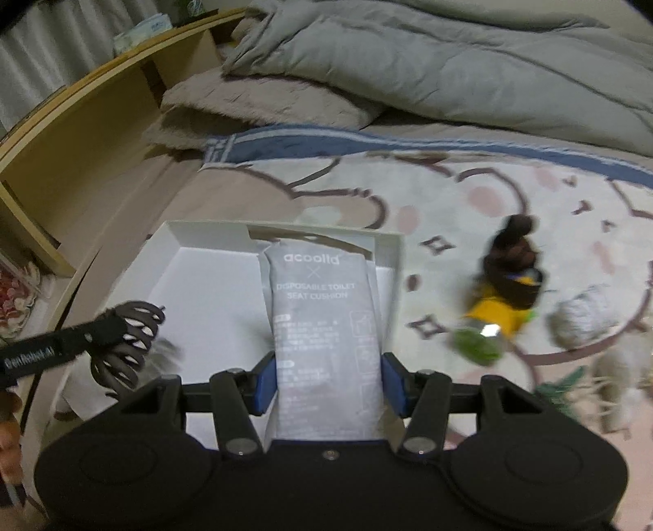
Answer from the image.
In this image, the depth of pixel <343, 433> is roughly 115 millimetres.
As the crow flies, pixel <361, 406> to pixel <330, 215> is 293 millimetres.
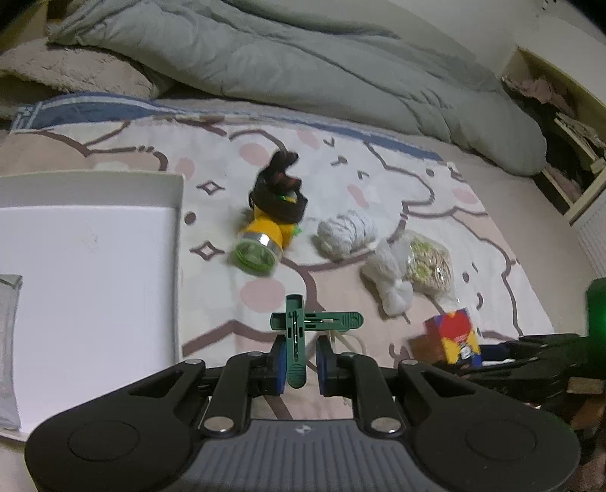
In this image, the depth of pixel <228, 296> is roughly 261 millimetres.
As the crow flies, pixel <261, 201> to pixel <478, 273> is 363 millimetres.
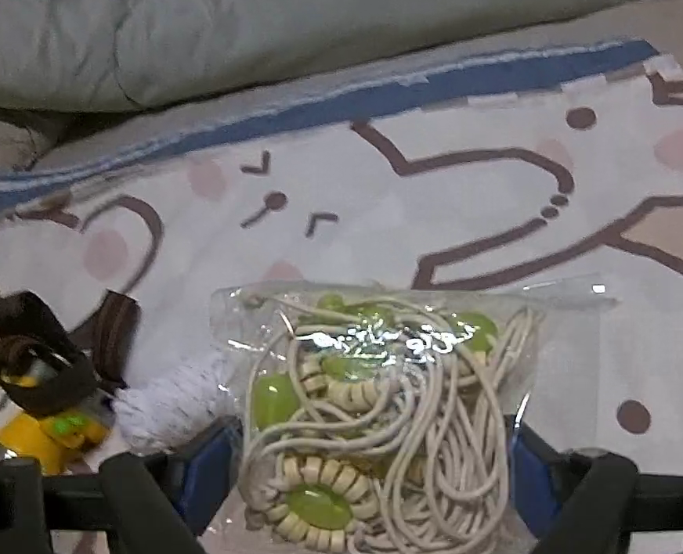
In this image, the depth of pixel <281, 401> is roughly 132 millimetres.
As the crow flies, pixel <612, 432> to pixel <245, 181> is 313 millimetres.
